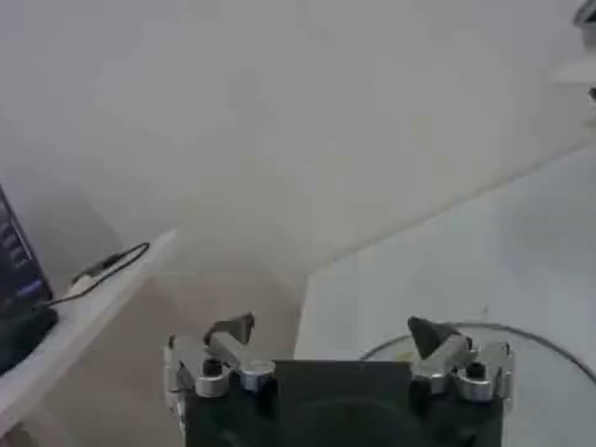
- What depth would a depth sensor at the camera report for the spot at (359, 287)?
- 61.1 centimetres
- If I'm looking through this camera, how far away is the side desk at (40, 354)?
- 41.6 centimetres
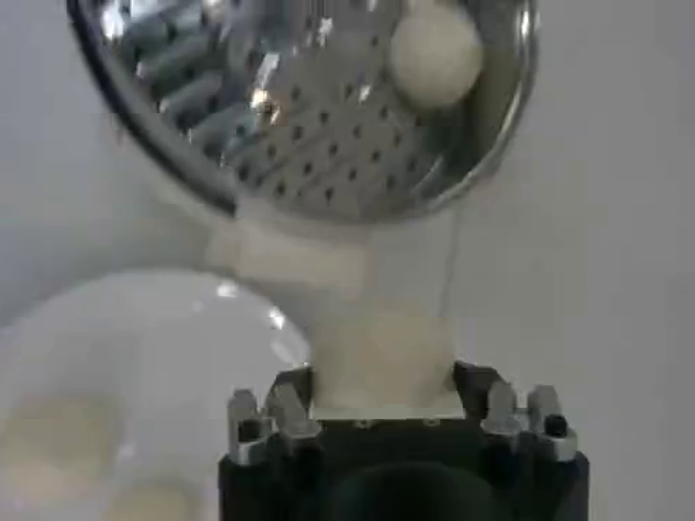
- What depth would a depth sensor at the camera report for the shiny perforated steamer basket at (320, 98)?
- 32.9 centimetres
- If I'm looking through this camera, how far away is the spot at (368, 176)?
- 34.6 centimetres
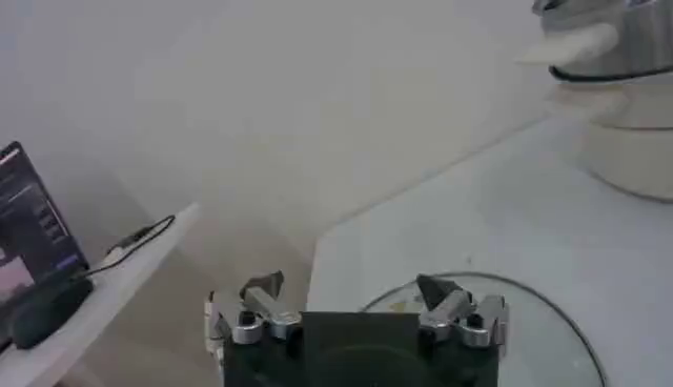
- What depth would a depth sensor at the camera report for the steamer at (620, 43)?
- 29.0 centimetres
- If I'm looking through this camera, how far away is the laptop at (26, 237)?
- 61.3 centimetres
